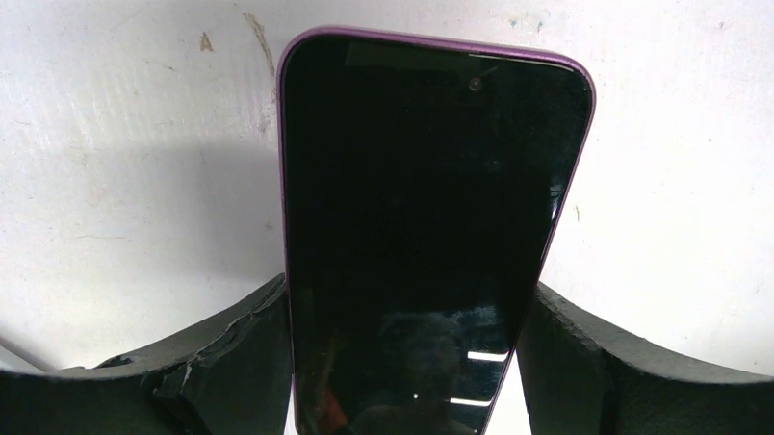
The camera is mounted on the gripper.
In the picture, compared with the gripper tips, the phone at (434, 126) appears higher.
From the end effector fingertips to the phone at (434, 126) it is 7 centimetres.
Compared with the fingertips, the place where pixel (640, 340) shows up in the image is lower.
